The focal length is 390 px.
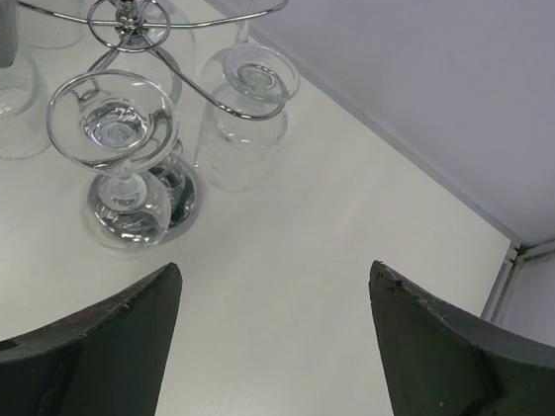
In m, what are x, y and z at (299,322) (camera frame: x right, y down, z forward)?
(0.031, 0.165, 0.553)

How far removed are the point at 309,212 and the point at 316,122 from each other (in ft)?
0.58

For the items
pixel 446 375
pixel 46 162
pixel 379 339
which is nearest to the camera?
pixel 446 375

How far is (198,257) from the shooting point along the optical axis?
552mm

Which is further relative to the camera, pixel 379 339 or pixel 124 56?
pixel 124 56

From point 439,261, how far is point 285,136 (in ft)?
1.11

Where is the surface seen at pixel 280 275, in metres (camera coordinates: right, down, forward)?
(0.004, 0.100, 0.573)

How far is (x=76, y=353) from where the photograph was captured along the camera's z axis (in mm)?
73

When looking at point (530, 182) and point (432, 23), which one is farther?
point (530, 182)

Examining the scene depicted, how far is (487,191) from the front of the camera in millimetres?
696

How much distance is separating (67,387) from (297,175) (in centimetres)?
58.4

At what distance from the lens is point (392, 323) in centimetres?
11.5

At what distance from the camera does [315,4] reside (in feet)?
2.10

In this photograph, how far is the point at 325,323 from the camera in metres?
0.56

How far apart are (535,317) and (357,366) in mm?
315

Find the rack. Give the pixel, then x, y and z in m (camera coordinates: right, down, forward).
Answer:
(127, 19), at (-0.105, -0.132, 0.274)

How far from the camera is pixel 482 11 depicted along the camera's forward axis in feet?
1.65

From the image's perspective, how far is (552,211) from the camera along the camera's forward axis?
64.7 cm
